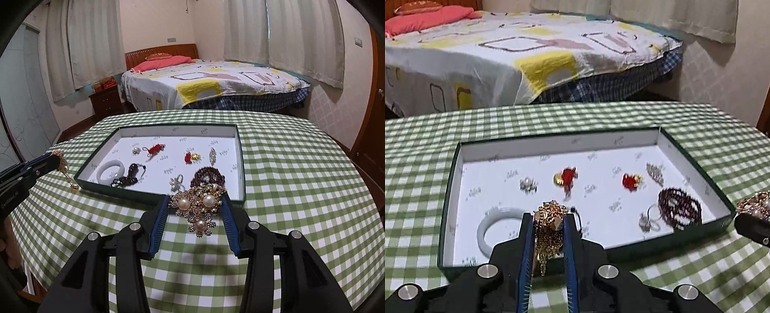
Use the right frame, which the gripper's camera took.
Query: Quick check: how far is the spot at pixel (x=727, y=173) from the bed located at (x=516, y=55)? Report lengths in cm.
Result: I'd say 56.8 centimetres.
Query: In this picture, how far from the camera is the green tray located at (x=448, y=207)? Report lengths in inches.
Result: Close to 10.0 inches.
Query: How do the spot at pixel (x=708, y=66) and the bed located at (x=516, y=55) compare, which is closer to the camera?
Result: the bed located at (x=516, y=55)
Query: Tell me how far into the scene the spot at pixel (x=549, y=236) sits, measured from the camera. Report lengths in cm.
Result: About 12.1 centimetres.
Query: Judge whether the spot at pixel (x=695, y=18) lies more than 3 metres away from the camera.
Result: no
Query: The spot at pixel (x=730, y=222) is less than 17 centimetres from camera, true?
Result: no
